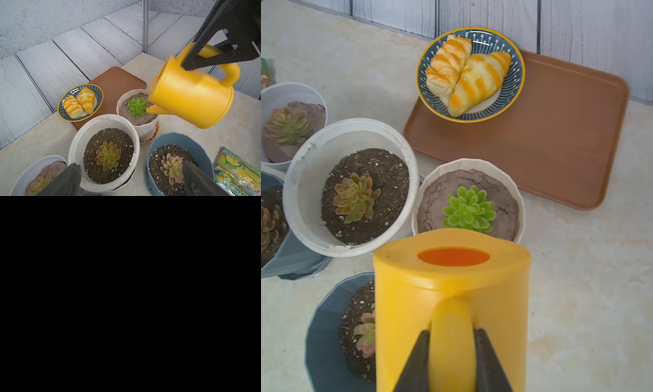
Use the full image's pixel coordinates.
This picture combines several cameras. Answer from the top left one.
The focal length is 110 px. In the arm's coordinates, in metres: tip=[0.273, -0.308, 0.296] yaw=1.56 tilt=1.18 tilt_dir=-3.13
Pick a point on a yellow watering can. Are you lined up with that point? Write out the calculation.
Yellow watering can: pixel (192, 100)
Where the gripper would land if lowered straight down: (135, 192)
Error right in the picture ≈ 0.104 m
Error up in the picture ≈ 0.096 m
Picture right, in the arm's axes = (cos(yaw), sin(yaw)) = (cos(1.56), sin(1.56)) = (0.011, 1.000)
Picture up, in the arm's axes = (-sin(yaw), cos(yaw)) = (-1.000, 0.011)
Move = error right × picture right + error up × picture up = 0.104 × (0.011, 1.000) + 0.096 × (-1.000, 0.011) = (-0.095, 0.105) m
Goal = tip + move = (0.273, -0.308) + (-0.095, 0.105) = (0.178, -0.203) m
Distance to move = √((-0.095)² + 0.105²) = 0.142 m
Lined up (within 0.02 m)? 0.142 ≥ 0.02, so no
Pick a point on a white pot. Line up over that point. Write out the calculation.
White pot: pixel (75, 144)
Where the gripper would land if lowered straight down: (135, 192)
Error right in the picture ≈ -0.139 m
Error up in the picture ≈ 0.081 m
Picture right, in the arm's axes = (cos(yaw), sin(yaw)) = (cos(1.56), sin(1.56)) = (0.011, 1.000)
Picture up, in the arm's axes = (-sin(yaw), cos(yaw)) = (-1.000, 0.011)
Move = error right × picture right + error up × picture up = -0.139 × (0.011, 1.000) + 0.081 × (-1.000, 0.011) = (-0.083, -0.138) m
Goal = tip + move = (0.273, -0.308) + (-0.083, -0.138) = (0.190, -0.446) m
Distance to move = √((-0.083)² + (-0.138)²) = 0.161 m
Lined up before the move (within 0.02 m)? 0.161 ≥ 0.02, so no
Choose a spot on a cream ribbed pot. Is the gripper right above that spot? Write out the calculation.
Cream ribbed pot: pixel (144, 130)
Where the gripper would land if lowered straight down: (135, 192)
Error right in the picture ≈ 0.033 m
Error up in the picture ≈ 0.127 m
Picture right, in the arm's axes = (cos(yaw), sin(yaw)) = (cos(1.56), sin(1.56)) = (0.011, 1.000)
Picture up, in the arm's axes = (-sin(yaw), cos(yaw)) = (-1.000, 0.011)
Move = error right × picture right + error up × picture up = 0.033 × (0.011, 1.000) + 0.127 × (-1.000, 0.011) = (-0.127, 0.034) m
Goal = tip + move = (0.273, -0.308) + (-0.127, 0.034) = (0.146, -0.274) m
Distance to move = √((-0.127)² + 0.034²) = 0.131 m
Lined up (within 0.02 m)? 0.131 ≥ 0.02, so no
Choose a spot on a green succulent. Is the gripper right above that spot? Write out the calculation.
Green succulent: pixel (137, 105)
Where the gripper would land if lowered straight down: (135, 192)
Error right in the picture ≈ 0.019 m
Error up in the picture ≈ 0.187 m
Picture right, in the arm's axes = (cos(yaw), sin(yaw)) = (cos(1.56), sin(1.56)) = (0.011, 1.000)
Picture up, in the arm's axes = (-sin(yaw), cos(yaw)) = (-1.000, 0.011)
Move = error right × picture right + error up × picture up = 0.019 × (0.011, 1.000) + 0.187 × (-1.000, 0.011) = (-0.187, 0.021) m
Goal = tip + move = (0.273, -0.308) + (-0.187, 0.021) = (0.086, -0.287) m
Distance to move = √((-0.187)² + 0.021²) = 0.188 m
Lined up (within 0.02 m)? 0.188 ≥ 0.02, so no
